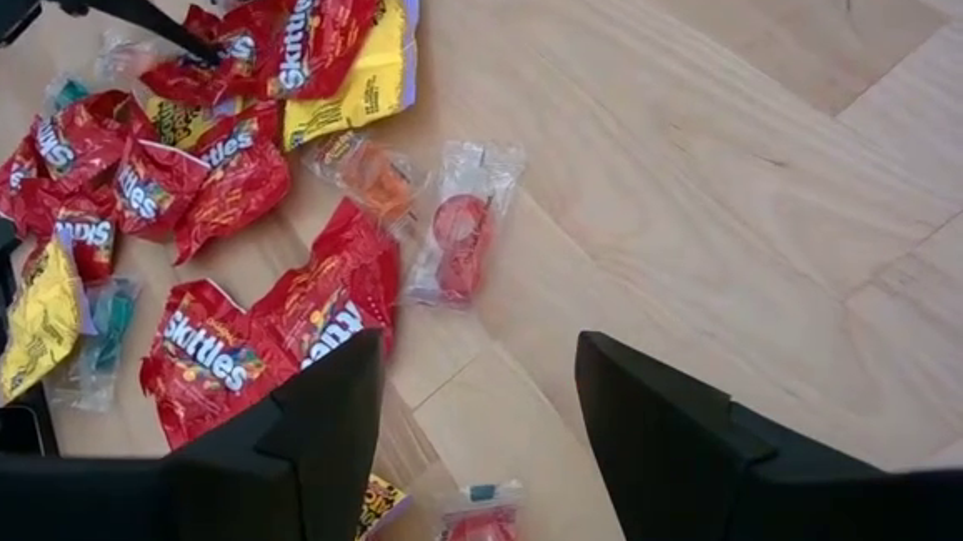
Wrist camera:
Suppose a toss meant for the red candy packet at x=217, y=365 hit the yellow candy packet at x=50, y=320 instead. Did it go wide to the left or right of the target, as seen by the camera?
a. left
b. right
a
In the picture, if the red candy packet at x=217, y=365 slid a little to the left, would the sideways gap between the red candy packet at x=217, y=365 and the yellow candy packet at x=50, y=320 widen?
a. yes
b. no
b
